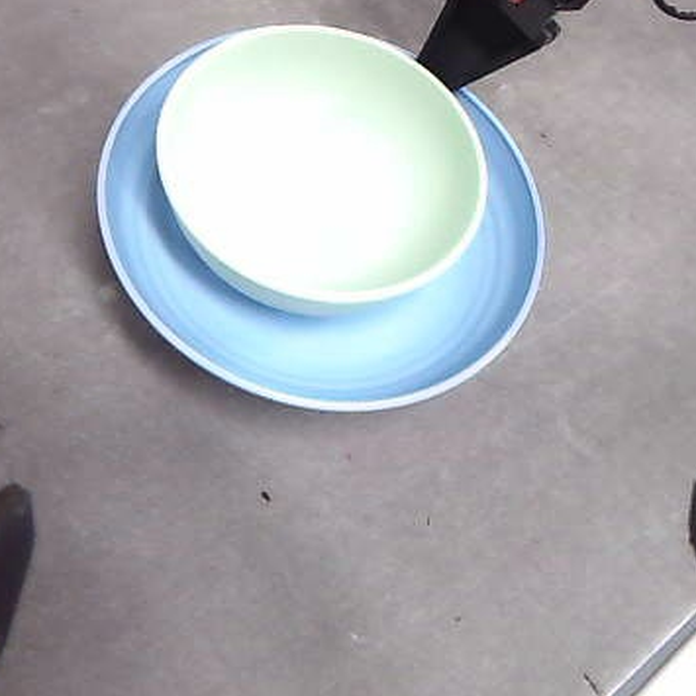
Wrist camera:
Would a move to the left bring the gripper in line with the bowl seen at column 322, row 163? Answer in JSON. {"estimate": true}
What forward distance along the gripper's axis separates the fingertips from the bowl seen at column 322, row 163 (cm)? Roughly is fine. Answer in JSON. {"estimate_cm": 35}
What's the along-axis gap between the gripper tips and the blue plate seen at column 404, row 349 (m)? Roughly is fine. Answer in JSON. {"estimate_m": 0.29}
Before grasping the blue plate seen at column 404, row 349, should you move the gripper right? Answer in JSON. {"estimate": true}
